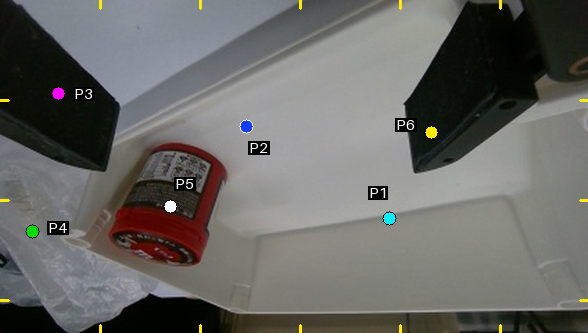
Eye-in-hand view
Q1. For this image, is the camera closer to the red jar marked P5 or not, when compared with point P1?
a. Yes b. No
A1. a

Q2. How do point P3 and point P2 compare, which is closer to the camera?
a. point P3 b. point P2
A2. a

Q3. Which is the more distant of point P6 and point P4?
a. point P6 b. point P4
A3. b

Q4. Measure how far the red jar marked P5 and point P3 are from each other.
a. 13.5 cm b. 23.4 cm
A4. a

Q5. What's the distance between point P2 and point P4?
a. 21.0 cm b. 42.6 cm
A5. a

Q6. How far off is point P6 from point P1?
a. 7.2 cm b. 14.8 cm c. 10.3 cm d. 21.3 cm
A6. d

